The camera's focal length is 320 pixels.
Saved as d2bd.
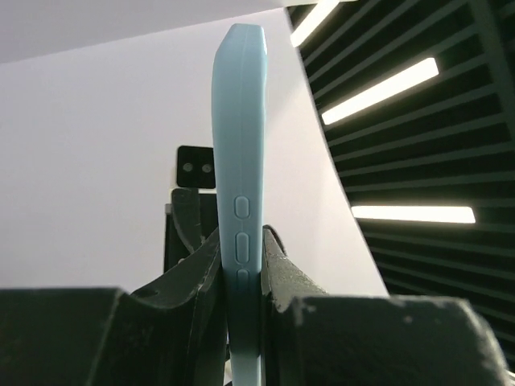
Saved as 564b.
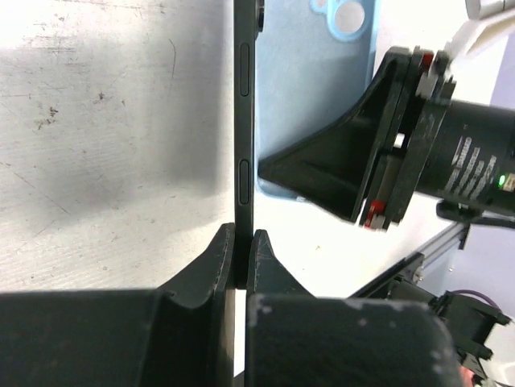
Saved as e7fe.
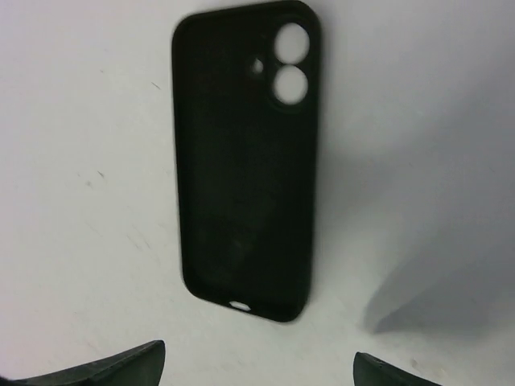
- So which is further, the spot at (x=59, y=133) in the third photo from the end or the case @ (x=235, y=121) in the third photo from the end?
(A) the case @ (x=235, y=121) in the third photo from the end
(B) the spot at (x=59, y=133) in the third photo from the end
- B
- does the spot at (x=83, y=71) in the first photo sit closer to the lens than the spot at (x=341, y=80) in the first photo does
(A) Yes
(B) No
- A
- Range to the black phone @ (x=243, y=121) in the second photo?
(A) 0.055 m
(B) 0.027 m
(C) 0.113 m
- C
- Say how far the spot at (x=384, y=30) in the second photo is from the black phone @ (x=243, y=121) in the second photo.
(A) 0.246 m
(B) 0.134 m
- A
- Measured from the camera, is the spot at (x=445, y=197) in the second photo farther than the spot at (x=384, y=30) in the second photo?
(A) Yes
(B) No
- B
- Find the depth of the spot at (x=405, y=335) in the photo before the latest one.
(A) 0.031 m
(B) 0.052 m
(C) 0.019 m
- A
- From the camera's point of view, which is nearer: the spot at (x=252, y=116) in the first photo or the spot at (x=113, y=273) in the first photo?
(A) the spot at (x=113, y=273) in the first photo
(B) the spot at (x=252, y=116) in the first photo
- B
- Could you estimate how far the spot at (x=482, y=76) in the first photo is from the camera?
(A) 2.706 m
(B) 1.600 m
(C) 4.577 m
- B
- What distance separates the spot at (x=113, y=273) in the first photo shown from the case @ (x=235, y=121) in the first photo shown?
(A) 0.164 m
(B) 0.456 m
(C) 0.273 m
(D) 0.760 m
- D
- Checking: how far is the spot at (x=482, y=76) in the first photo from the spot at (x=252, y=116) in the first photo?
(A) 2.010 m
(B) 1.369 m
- A
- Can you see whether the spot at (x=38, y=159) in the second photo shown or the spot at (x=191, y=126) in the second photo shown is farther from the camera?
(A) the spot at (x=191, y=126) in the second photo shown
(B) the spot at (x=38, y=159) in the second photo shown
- A
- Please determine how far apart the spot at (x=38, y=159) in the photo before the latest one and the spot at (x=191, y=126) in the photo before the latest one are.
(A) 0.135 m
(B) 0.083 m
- B
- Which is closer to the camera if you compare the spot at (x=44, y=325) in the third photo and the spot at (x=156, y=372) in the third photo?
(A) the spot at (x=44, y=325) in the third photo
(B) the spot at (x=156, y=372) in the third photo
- B
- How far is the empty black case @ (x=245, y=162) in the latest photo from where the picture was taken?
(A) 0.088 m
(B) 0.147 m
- B
